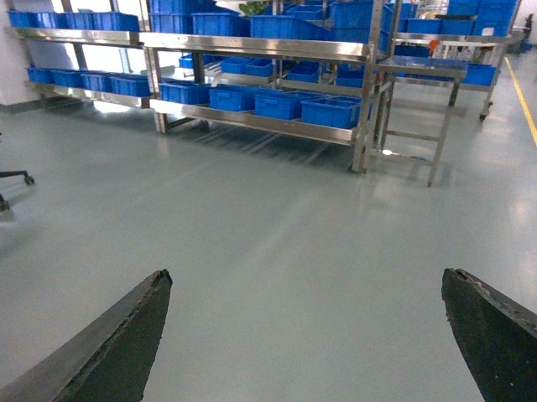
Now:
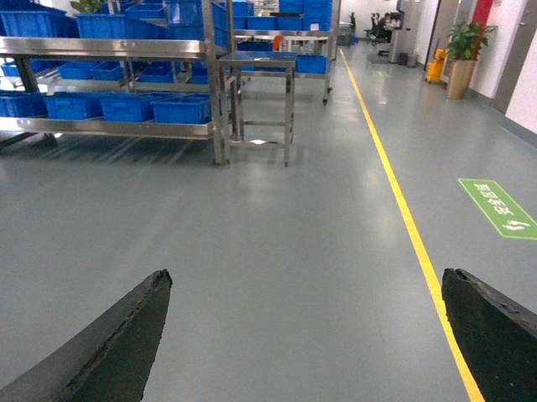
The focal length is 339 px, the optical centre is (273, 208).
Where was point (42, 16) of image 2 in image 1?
[224, 17]
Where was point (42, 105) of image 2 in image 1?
[206, 96]
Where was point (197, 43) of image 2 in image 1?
[360, 45]
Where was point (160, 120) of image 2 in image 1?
[306, 120]
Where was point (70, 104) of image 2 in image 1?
[229, 96]
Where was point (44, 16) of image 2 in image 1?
[226, 17]
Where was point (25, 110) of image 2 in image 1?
[193, 98]
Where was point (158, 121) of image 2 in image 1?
[303, 121]
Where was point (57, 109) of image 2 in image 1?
[218, 100]
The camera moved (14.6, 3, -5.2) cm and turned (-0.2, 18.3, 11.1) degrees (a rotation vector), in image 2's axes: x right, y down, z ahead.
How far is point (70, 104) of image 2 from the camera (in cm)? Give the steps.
Match in image 1: (229, 96)
Lens distortion: small
Without the rotation = (229, 96) rotated by (0.2, -18.3, -11.1) degrees = (86, 105)
Parallax in x = 86 - 70 = 16 px
Pixels from centre = 86 - 273 = -187 px
Depth = (focal length * move right - pixels from centre * move ahead) / parallax = (339 * 14.6 - (-187) * (-5.2)) / 16 = (4949.4 - 972.4) / 16 = 3977 / 16 = 248.6 cm
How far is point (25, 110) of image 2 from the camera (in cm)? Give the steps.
Match in image 1: (193, 98)
Lens distortion: small
Without the rotation = (193, 98) rotated by (0.2, -18.3, -11.1) degrees = (40, 111)
Parallax in x = 40 - 25 = 15 px
Pixels from centre = 40 - 273 = -233 px
Depth = (focal length * move right - pixels from centre * move ahead) / parallax = (339 * 14.6 - (-233) * (-5.2)) / 15 = (4949.4 - 1211.6) / 15 = 3737.8 / 15 = 249.2 cm
